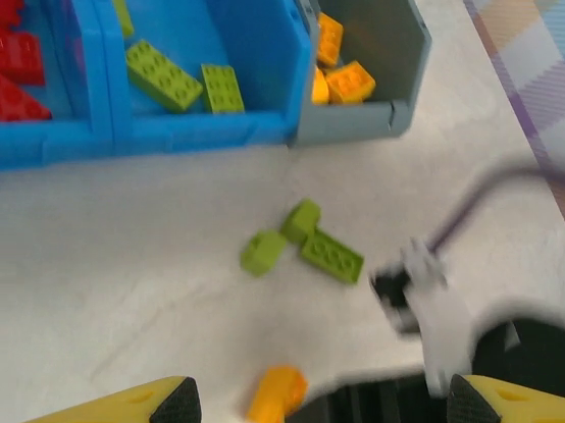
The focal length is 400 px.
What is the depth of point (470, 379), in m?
0.084
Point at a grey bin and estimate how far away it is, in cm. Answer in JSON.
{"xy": [386, 38], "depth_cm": 43.4}
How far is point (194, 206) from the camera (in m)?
0.346
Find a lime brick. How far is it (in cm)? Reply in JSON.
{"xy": [153, 71], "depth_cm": 33.7}
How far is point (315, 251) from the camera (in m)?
0.376
